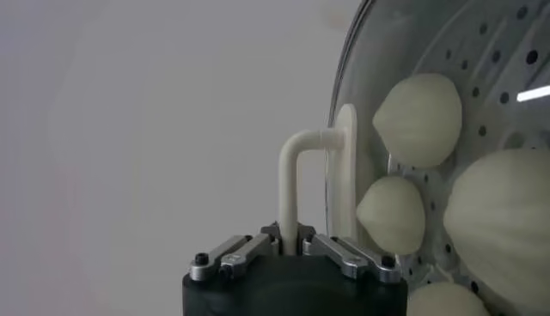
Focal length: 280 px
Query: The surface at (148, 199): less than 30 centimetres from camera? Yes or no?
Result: No.
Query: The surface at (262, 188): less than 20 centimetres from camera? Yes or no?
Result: No.
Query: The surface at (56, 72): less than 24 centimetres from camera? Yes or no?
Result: No.
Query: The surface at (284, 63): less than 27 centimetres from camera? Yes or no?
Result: No.
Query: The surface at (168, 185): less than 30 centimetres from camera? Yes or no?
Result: No.
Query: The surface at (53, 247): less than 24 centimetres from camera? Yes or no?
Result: No.
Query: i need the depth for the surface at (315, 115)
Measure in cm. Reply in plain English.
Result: Maybe 53.3 centimetres.
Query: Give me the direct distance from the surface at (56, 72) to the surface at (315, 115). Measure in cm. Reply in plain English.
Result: Close to 46.6 centimetres.
